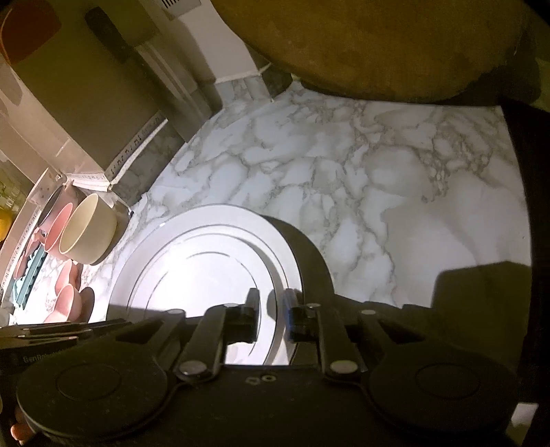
Roughly how far is point 220,433 from point 387,95 in the actual scene (cm)? Return JSON.
Answer: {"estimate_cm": 35.2}
Roughly how far is point 419,63 from point 208,277 in the actual scene (cm)? Return JSON.
Answer: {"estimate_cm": 31.9}
Roughly how far is point 160,93 from point 374,46 in the actual scene (cm)? Return JSON.
Answer: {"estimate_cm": 33.4}
Could you figure out which of point 387,95 and point 419,63 is farther away? Return JSON.
Answer: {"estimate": "point 387,95"}
Point 374,46 and point 361,322: which of them is farther from the lens? Return JSON.
Answer: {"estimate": "point 374,46"}
Could you estimate how far point 160,93 is from the camera (cm)? Return JSON.
Answer: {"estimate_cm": 35.7}
